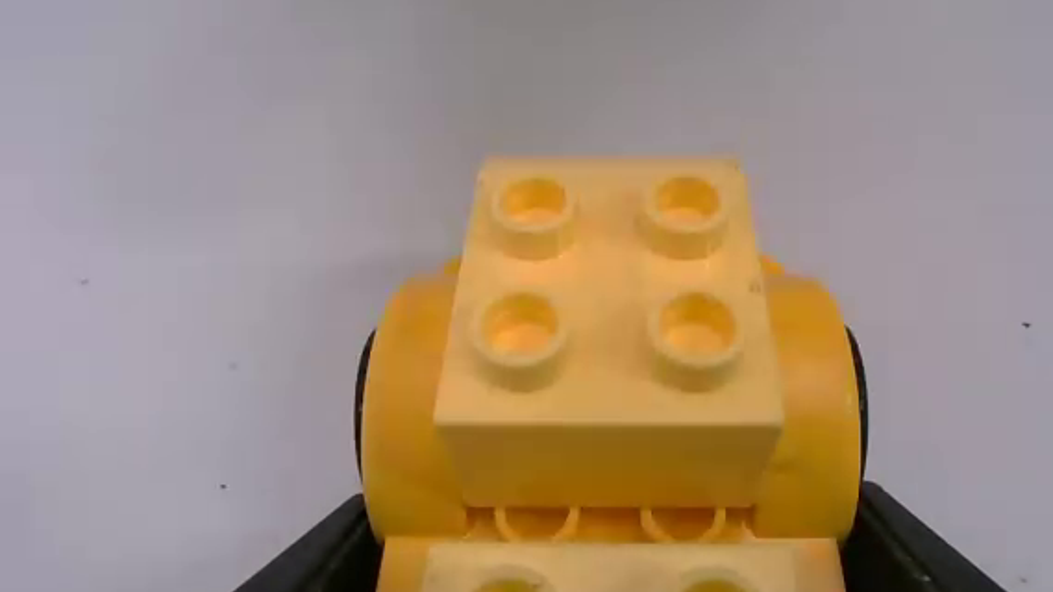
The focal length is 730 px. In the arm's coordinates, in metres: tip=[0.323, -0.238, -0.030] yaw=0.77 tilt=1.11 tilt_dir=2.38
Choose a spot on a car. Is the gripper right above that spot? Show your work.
Car: pixel (611, 457)
Spot straight below the gripper: (611, 531)
Gap right in the image ≈ 0.003 m
Gap up in the image ≈ -0.003 m
Image right, in the arm's axes = (cos(yaw), sin(yaw)) = (cos(0.77), sin(0.77)) = (0.718, 0.696)
Image up, in the arm's axes = (-sin(yaw), cos(yaw)) = (-0.696, 0.718)
Move = gap right × image right + gap up × image up = 0.003 × (0.718, 0.696) + (-0.003) × (-0.696, 0.718) = (0.004, 0.000) m
New position = tip + move = (0.323, -0.238) + (0.004, 0.000) = (0.327, -0.238) m
Distance to move = √(0.004² + 0.000²) = 0.004 m
Lined up (within 0.02 m)? 0.004 < 0.02, so yes
